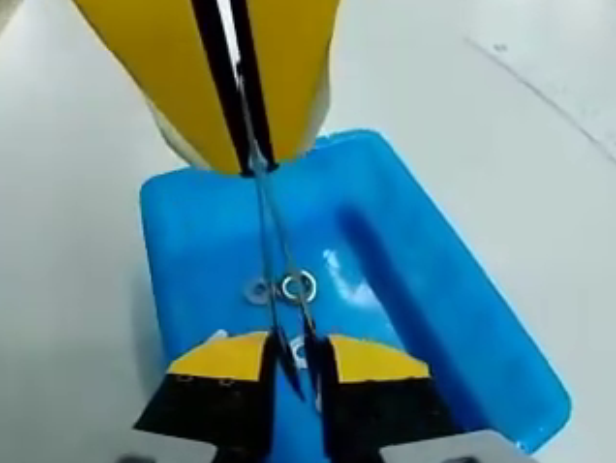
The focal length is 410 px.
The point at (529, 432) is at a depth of 115 mm.
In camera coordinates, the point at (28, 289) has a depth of 194 mm.
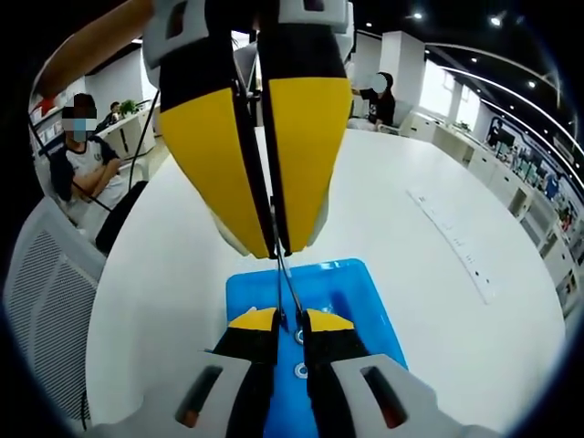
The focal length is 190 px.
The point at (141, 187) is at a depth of 670 mm.
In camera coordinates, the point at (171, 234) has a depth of 245 mm.
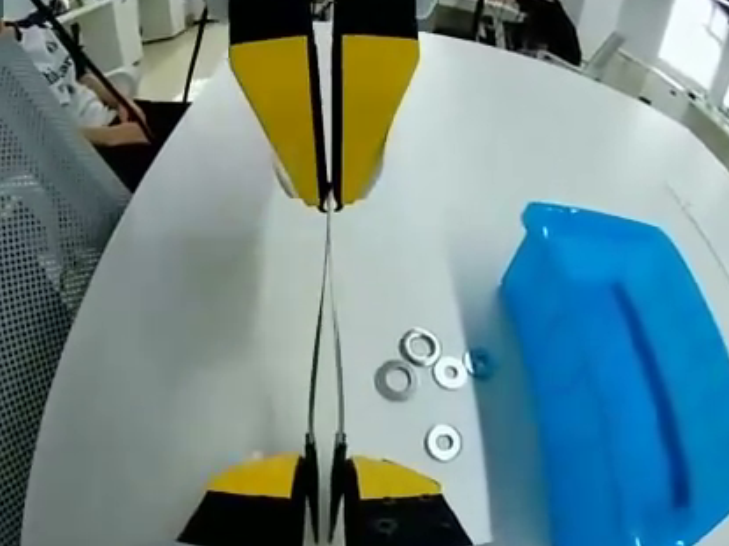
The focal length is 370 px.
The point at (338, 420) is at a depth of 142 mm.
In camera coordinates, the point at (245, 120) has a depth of 295 mm.
